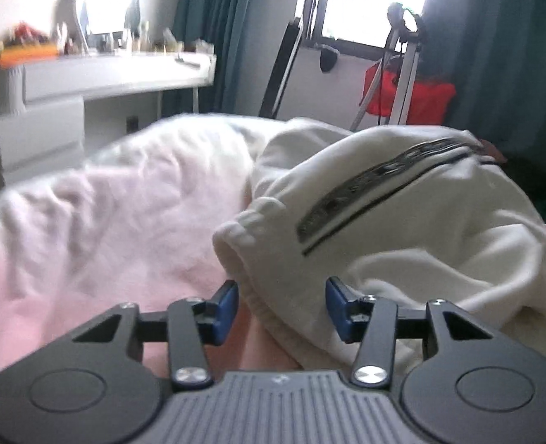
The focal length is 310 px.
Q: Estimate the real-world distance between pixel (x=444, y=27) and pixel (x=101, y=44). Answer in m.
A: about 1.669 m
Q: Does pixel (x=46, y=259) appear closer to the camera than pixel (x=444, y=27) in this picture? (yes/no)
A: yes
Q: From where the camera is, is pixel (x=483, y=81) the more distant one compared to pixel (x=539, y=168)? (yes/no)
A: yes
Q: In this picture, how far from the camera is pixel (x=431, y=10) (m)?
A: about 1.021 m
Q: Depth estimate for pixel (x=101, y=44), please. Answer in m.
A: about 1.212 m
